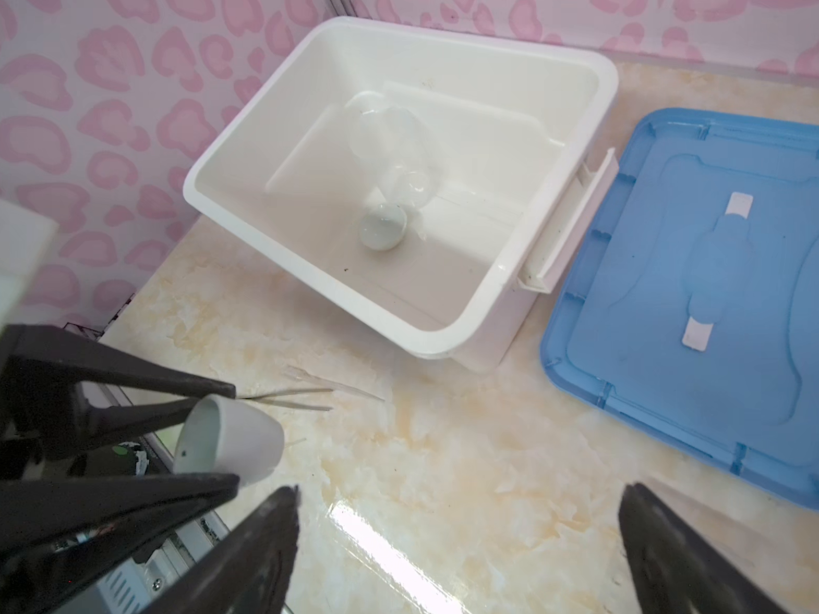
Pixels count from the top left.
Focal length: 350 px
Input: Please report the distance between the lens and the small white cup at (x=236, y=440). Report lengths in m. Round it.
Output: 0.16 metres.
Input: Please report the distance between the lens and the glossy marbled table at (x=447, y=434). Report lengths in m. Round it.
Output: 0.35 metres.
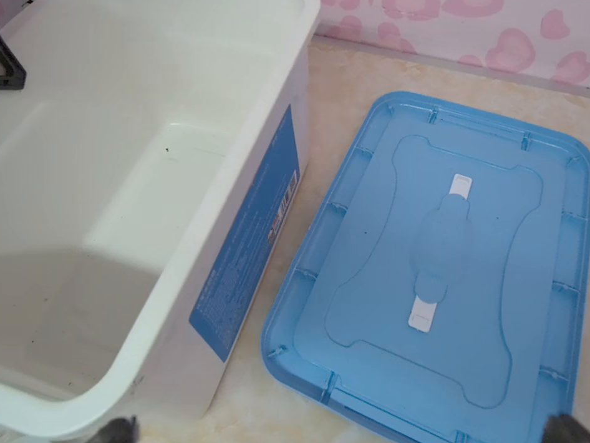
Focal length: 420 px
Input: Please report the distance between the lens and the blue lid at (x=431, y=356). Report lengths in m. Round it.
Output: 0.35 metres.
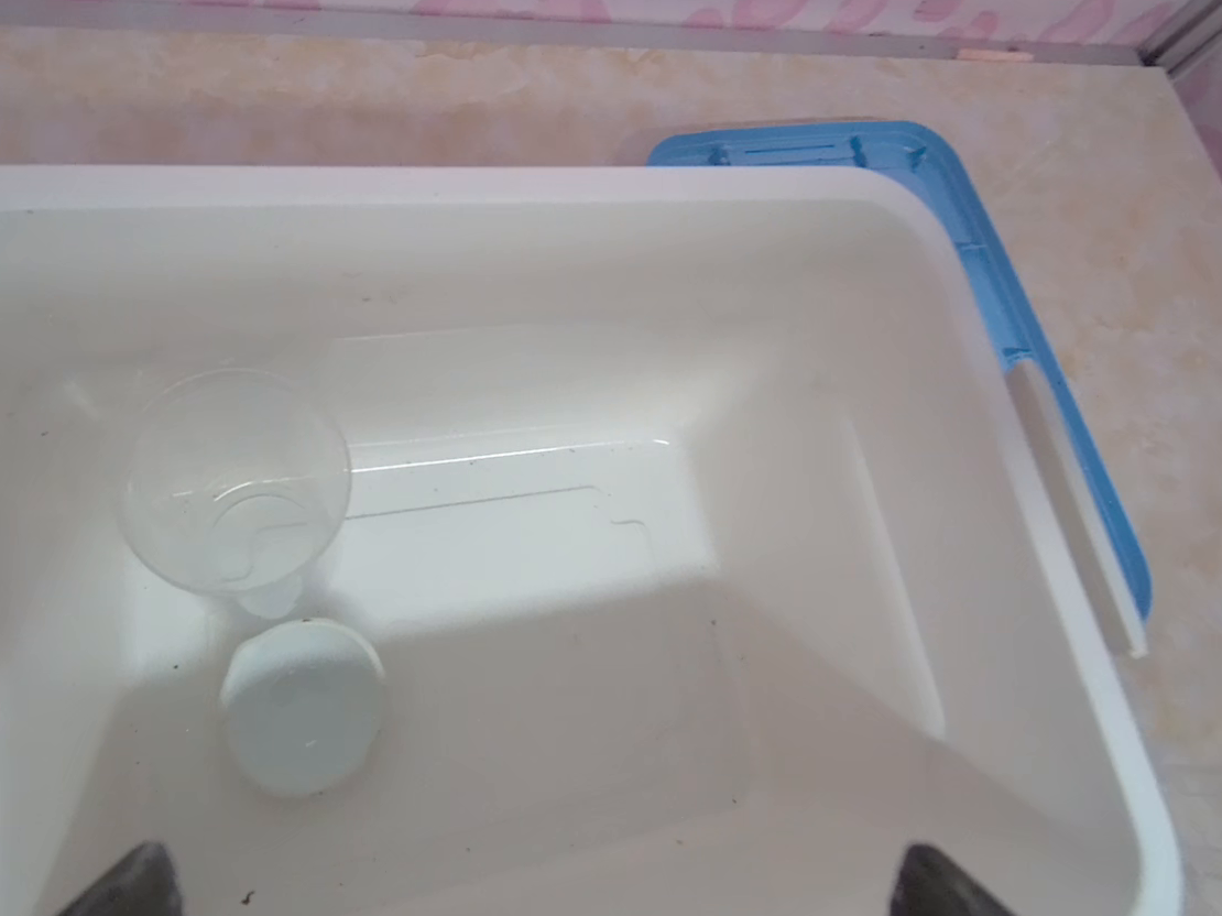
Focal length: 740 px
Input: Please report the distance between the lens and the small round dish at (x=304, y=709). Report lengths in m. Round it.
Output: 0.31 metres.
